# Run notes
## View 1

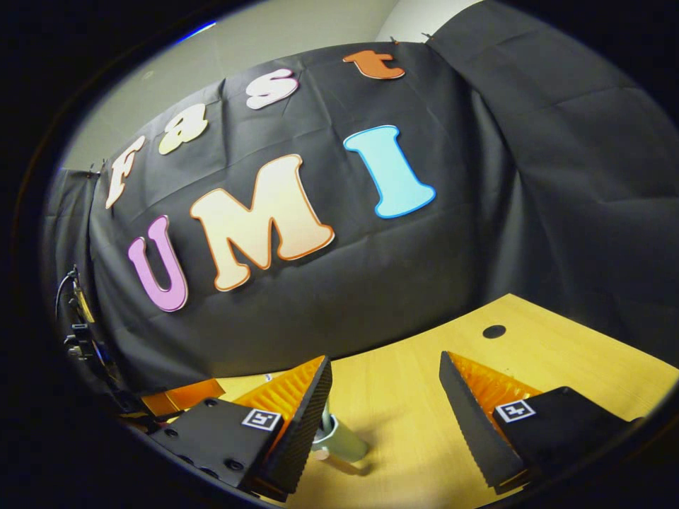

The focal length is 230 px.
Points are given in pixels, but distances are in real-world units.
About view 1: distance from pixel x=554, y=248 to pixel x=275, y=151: 884 mm
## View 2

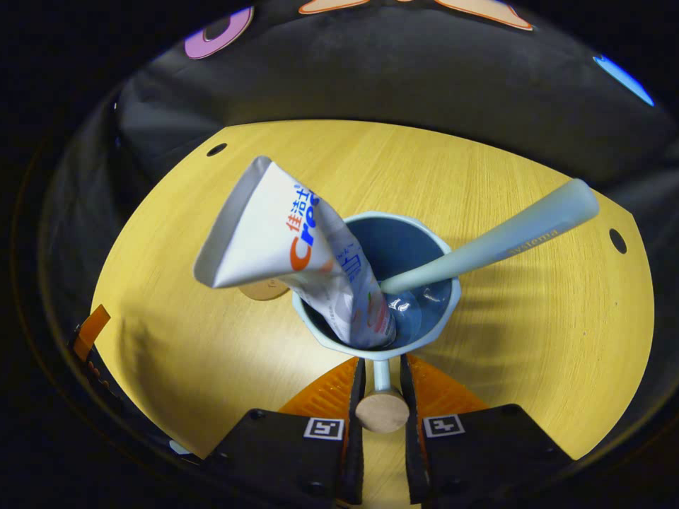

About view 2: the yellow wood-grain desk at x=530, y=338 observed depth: 130 mm
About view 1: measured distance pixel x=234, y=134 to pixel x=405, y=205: 605 mm
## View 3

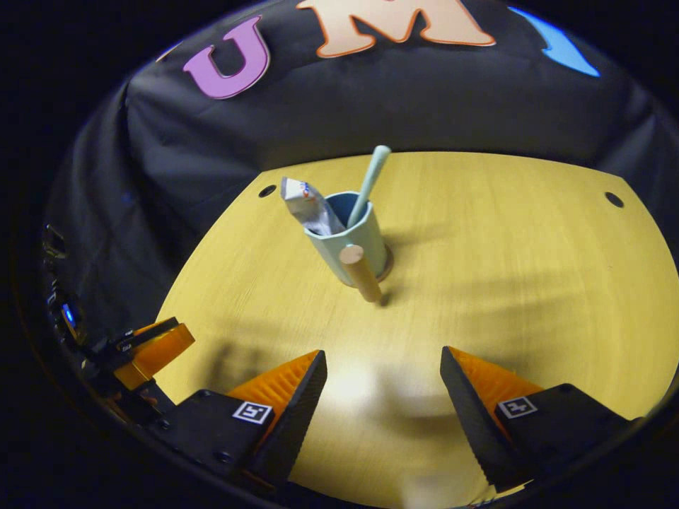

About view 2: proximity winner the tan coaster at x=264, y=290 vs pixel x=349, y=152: the tan coaster at x=264, y=290
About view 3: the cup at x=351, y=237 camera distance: 221 mm
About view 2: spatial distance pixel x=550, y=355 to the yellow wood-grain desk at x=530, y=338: 33 mm
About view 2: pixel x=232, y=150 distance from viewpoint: 382 mm
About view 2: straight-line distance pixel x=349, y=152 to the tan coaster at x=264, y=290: 241 mm
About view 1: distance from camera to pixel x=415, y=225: 535 mm
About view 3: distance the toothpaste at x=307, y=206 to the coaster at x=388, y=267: 141 mm
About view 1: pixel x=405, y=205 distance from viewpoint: 540 mm
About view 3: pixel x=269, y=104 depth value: 426 mm
